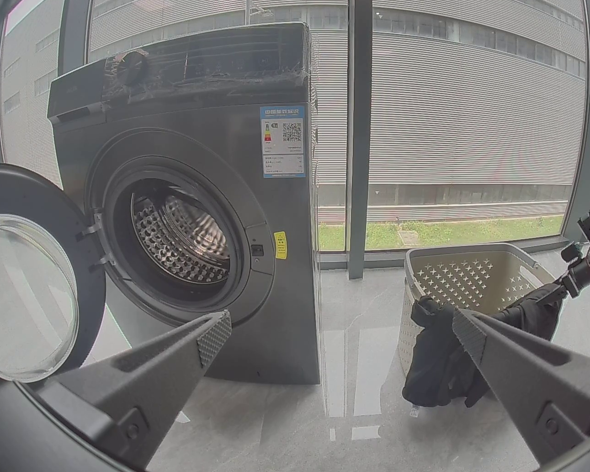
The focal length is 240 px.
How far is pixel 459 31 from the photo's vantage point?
613 mm

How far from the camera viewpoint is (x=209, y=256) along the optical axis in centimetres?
64.7

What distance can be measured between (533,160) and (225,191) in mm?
1465

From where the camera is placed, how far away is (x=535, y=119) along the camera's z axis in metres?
0.72

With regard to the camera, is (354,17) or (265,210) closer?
(265,210)

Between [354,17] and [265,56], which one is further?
[354,17]

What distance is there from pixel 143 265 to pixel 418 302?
62.0 centimetres

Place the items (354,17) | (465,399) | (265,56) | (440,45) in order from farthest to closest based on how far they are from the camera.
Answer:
(440,45) → (354,17) → (465,399) → (265,56)

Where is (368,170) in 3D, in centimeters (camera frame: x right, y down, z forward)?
(27.0, -24.0, 82.8)

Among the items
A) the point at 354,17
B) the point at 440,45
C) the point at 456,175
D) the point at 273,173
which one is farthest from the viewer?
the point at 456,175

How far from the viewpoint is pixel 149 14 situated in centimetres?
74.7

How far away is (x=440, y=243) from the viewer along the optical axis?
1.11m

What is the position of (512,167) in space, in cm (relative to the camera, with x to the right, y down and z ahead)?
(110.3, -31.3, 86.4)

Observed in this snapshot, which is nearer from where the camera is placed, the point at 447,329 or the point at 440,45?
the point at 447,329

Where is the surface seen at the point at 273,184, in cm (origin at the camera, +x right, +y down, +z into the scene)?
(-3.5, -8.1, 37.0)

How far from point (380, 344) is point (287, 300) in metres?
0.46

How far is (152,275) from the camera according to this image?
55.5 centimetres

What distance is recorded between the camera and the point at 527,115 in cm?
72.1

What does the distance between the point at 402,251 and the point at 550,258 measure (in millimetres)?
956

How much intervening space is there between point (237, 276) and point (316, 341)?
23.6 cm

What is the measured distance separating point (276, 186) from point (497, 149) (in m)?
1.16

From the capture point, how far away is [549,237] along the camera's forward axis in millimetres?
995

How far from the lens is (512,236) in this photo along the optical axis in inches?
41.12
